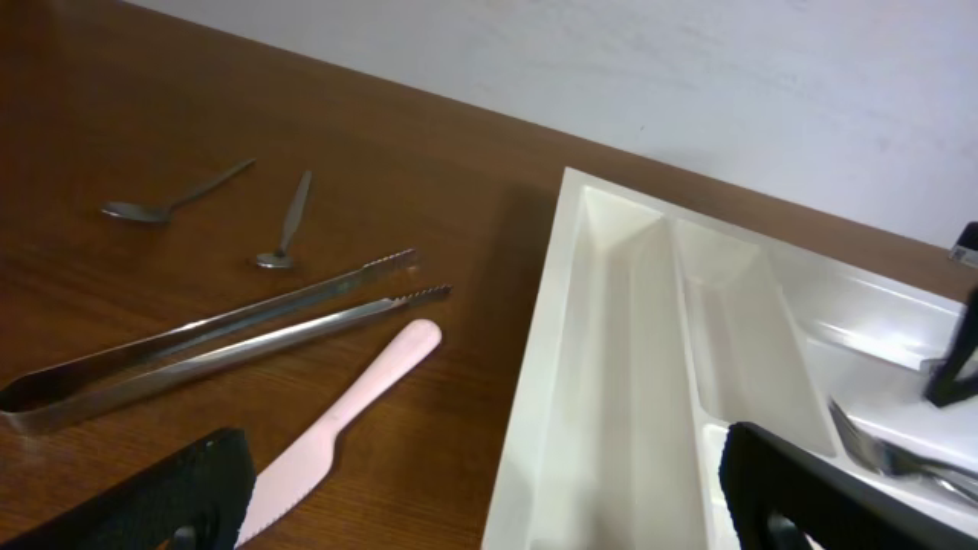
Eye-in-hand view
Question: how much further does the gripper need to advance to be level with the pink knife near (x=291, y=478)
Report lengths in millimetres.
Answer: About 88 millimetres.

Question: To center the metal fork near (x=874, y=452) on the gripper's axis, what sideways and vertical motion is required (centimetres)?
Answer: Right: 25.8 centimetres, down: 17.9 centimetres.

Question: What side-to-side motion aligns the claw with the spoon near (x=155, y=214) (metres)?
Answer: Left: 0.223 metres.

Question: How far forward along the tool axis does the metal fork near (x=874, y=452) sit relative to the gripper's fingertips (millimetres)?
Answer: About 173 millimetres.

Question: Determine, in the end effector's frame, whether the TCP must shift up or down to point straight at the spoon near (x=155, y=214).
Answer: Down.

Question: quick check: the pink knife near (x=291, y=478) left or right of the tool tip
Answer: Left.

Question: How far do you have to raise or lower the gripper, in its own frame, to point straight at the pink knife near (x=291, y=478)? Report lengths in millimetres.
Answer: Down: 107 millimetres.

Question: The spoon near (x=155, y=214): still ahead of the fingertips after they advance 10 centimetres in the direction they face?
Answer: Yes.

